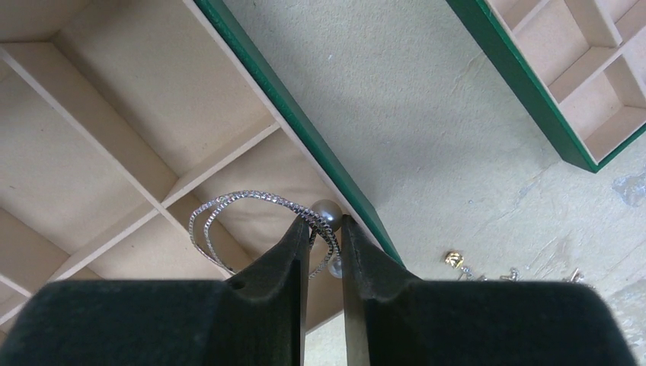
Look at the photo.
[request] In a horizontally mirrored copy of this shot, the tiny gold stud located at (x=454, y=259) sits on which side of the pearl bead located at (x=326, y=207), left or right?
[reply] Left
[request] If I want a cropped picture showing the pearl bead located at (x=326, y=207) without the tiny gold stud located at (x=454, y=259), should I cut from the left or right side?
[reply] Right
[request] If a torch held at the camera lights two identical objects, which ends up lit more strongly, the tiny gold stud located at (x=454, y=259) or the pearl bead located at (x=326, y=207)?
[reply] The pearl bead
